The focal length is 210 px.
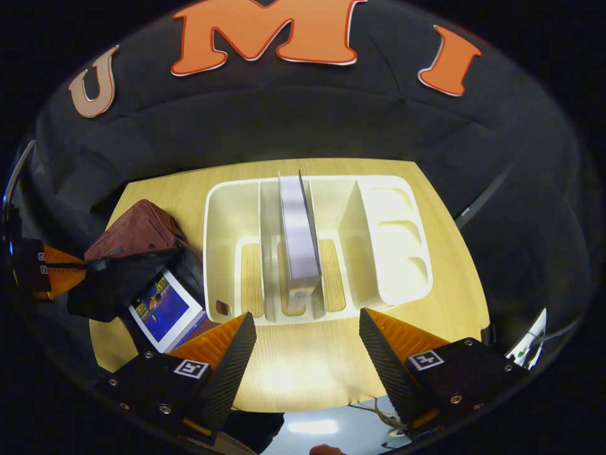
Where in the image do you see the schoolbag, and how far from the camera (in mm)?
(136, 234), 339 mm

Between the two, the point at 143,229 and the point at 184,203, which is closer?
the point at 143,229

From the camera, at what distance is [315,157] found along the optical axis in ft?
2.01

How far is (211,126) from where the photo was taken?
1.322ft

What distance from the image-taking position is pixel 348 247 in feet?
1.31

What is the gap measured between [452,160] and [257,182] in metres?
0.75

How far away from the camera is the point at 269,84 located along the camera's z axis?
310 millimetres

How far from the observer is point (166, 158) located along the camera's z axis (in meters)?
0.49

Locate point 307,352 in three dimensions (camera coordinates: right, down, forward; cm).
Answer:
(1.1, 26.8, 31.6)

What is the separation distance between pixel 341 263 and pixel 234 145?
0.45 meters

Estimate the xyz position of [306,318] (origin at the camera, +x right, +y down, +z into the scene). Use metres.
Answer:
(0.008, 0.201, 0.358)

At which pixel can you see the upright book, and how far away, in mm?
(300, 246), 201 mm

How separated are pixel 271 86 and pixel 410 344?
48.0 centimetres

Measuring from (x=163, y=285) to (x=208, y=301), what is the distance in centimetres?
15.8

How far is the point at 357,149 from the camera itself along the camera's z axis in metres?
0.58

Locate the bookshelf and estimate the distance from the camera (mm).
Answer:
(391, 253), 281 mm

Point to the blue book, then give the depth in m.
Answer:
(167, 309), 0.286 m

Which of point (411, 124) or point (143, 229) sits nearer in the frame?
point (143, 229)

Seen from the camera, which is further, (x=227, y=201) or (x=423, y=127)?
(x=423, y=127)

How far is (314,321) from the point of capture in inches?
13.95

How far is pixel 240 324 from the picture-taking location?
0.12 meters
